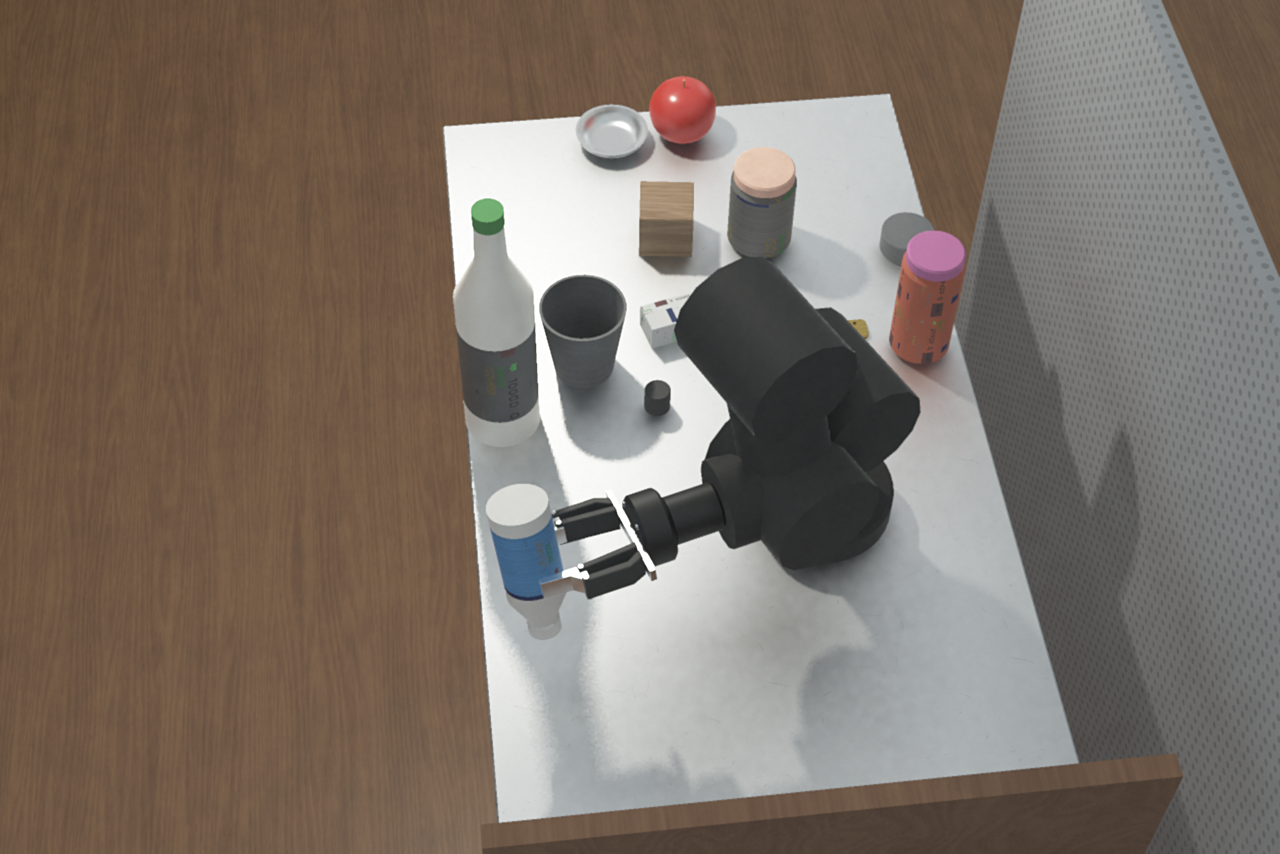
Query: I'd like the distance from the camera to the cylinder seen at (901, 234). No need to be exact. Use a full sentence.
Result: The cylinder seen at (901, 234) has a depth from the camera of 208 cm.
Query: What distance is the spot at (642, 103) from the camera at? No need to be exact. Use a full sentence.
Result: Looking through the camera, the spot at (642, 103) is about 357 cm away.
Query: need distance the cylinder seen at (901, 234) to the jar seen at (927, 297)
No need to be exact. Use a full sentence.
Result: The segment joining the cylinder seen at (901, 234) and the jar seen at (927, 297) has a length of 18 cm.
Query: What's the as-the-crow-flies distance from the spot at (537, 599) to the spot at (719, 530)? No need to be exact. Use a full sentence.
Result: The segment joining the spot at (537, 599) and the spot at (719, 530) has a length of 17 cm.
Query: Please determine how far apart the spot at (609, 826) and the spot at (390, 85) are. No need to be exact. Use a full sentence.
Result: The spot at (390, 85) lies at a distance from the spot at (609, 826) of about 237 cm.
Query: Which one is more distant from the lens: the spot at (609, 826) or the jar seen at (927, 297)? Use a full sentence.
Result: Of the spot at (609, 826) and the jar seen at (927, 297), the one farther from the camera is the jar seen at (927, 297).
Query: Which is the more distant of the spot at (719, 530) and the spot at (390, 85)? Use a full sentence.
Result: Depth comparison of the spot at (719, 530) and the spot at (390, 85): the farther is the spot at (390, 85).
